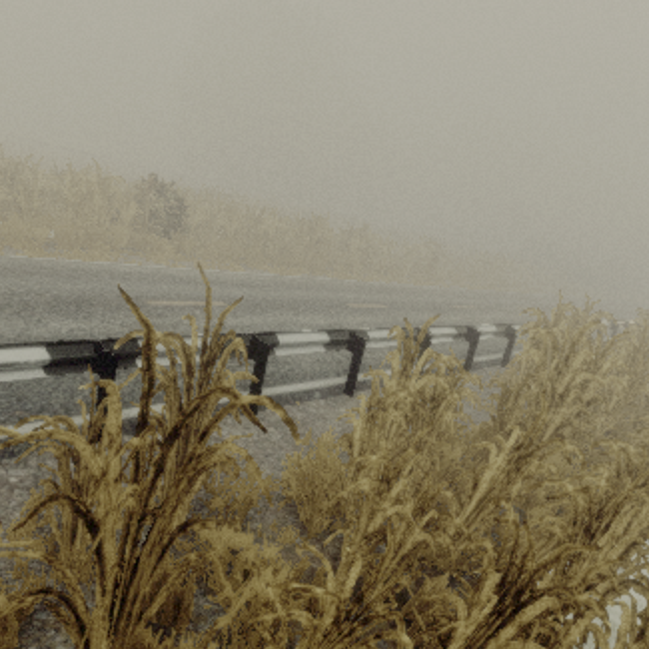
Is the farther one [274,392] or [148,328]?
[274,392]

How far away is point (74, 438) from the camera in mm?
2813

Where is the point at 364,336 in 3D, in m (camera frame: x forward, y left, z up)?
(9.49, -0.63, -0.21)

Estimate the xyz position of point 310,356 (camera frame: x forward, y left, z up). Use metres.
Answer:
(10.28, 0.19, -0.55)

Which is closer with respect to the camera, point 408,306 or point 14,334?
point 14,334

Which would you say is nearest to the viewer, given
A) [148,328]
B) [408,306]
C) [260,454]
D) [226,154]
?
[148,328]

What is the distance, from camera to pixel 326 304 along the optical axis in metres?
15.1

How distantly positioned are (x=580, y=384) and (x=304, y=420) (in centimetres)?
370

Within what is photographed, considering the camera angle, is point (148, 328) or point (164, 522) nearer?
point (148, 328)

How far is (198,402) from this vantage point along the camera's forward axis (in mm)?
2962

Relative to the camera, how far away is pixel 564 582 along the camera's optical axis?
3.89 metres

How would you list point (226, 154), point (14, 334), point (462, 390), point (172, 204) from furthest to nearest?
1. point (226, 154)
2. point (172, 204)
3. point (14, 334)
4. point (462, 390)

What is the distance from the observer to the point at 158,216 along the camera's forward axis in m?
19.8

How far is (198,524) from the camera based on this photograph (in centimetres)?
313

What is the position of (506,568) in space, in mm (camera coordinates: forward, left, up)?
(3230, -980, -1309)

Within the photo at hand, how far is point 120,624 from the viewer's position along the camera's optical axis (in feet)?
10.6

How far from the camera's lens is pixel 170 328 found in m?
9.79

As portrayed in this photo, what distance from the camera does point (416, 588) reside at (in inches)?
191

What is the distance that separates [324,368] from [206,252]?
10.9 metres

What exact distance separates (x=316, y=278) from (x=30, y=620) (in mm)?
16863

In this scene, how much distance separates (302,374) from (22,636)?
5990 mm
